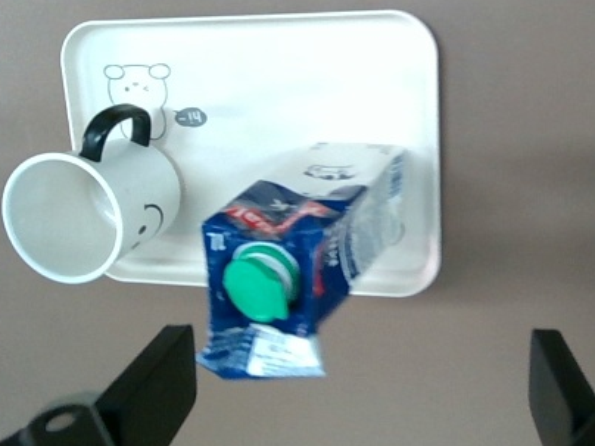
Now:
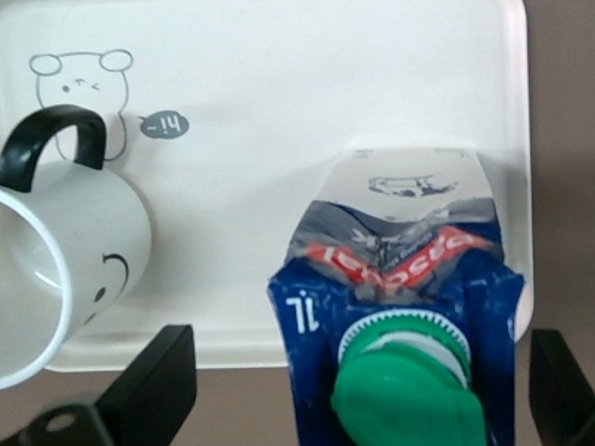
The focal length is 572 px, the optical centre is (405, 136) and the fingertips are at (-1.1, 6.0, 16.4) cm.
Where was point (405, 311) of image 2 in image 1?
[263, 243]
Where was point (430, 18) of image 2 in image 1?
[371, 51]
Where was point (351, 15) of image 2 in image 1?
[317, 47]
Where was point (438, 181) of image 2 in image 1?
[351, 170]
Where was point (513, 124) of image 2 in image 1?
[428, 130]
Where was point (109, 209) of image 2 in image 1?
[150, 174]
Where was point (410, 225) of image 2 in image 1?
[305, 202]
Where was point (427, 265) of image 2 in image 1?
[291, 222]
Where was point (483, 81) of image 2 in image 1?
[407, 98]
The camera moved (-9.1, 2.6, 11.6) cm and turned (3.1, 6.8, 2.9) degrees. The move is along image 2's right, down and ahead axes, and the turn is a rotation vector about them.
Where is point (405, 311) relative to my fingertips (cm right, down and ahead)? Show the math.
In image 1: (263, 243)
Lens distortion: small
Corrected for the turn = (263, 243) rotated by (-3.1, -6.8, -2.9) degrees = (193, 289)
Shift in x = 193 - 405 = -212 px
Pixels from centre = 193 - 405 = -212 px
Depth = (focal length * move right - pixels from centre * move ahead) / shift = (572 * (-9.1) - (-212) * 11.6) / (-212) = (-5205.2 - (-2459.2)) / (-212) = -2746 / (-212) = 13.0 cm
Right of the camera = (x - centre x) * depth / focal length = (405 - 405) * 13.0 / 572 = 0.0 cm
Down from the camera = (y - centre y) * depth / focal length = (311 - 136) * 13.0 / 572 = 4.0 cm
Offset = (right, down, depth) - fingertips = (0.0, 4.0, 13.0) - (-1.1, 6.0, 16.4) = (1.1, -2.0, -3.4) cm
Is that point where the fingertips would close? no
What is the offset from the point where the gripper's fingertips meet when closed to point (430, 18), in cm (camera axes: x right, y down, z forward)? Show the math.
In image 1: (371, 51)
Lens distortion: small
Corrected for the turn = (371, 51) rotated by (-3.1, -6.8, -2.9) degrees = (299, 85)
Shift in x = 299 - 430 = -131 px
Pixels from centre = 299 - 405 = -106 px
Depth = (focal length * move right - pixels from centre * move ahead) / shift = (572 * (-9.1) - (-106) * 11.6) / (-131) = (-5205.2 - (-1229.6)) / (-131) = -3975.6 / (-131) = 30.3 cm
Right of the camera = (x - centre x) * depth / focal length = (430 - 405) * 30.3 / 572 = 1.3 cm
Down from the camera = (y - centre y) * depth / focal length = (18 - 136) * 30.3 / 572 = -6.3 cm
Offset = (right, down, depth) - fingertips = (1.3, -6.3, 30.3) - (-1.1, 6.0, 16.4) = (2.4, -12.3, 13.9) cm
Is that point where the fingertips would close? no
